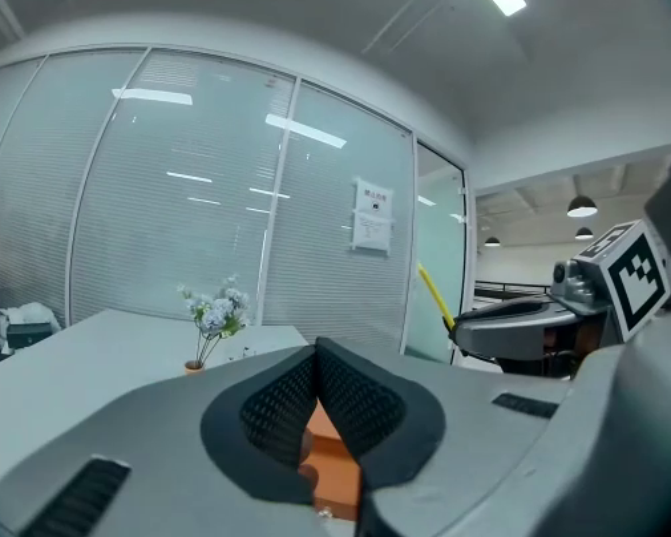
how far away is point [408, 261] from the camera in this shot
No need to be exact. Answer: about 157 cm
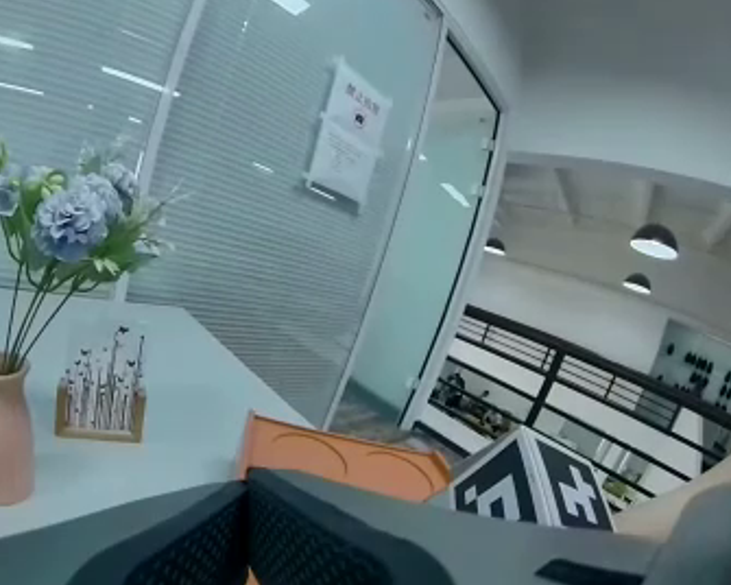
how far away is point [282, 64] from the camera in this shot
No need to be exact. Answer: about 94 cm
